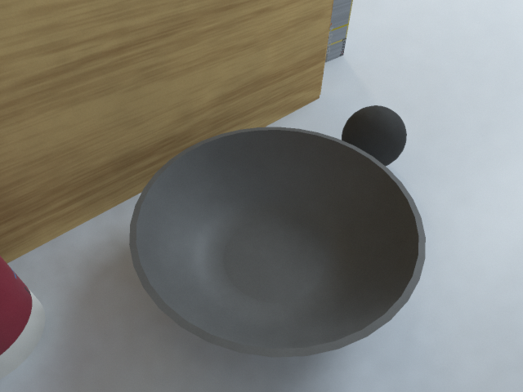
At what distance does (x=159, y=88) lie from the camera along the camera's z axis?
8.32 inches

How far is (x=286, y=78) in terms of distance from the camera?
0.283 meters

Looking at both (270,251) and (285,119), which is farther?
(285,119)

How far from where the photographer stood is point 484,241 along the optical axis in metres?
0.220

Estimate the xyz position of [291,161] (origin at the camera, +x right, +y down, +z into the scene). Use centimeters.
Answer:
(1.9, -2.2, 23.1)

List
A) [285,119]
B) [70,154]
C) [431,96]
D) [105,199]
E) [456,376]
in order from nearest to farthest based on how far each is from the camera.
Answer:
[456,376] < [70,154] < [105,199] < [285,119] < [431,96]

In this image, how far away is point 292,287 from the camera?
7.59 inches

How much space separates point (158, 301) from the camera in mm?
145

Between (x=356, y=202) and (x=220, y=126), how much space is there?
111 millimetres

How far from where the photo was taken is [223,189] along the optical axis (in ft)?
0.740

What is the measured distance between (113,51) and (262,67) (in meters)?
0.108

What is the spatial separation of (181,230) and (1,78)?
4.15 inches

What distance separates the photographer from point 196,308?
16.8 centimetres

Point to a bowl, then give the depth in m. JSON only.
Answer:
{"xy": [277, 242], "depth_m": 0.213}

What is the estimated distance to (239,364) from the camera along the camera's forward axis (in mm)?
169

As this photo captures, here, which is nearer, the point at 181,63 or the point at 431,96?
the point at 181,63

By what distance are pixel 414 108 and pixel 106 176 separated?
0.254 metres

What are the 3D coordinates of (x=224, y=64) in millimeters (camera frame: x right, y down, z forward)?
(-24, -83, 234)
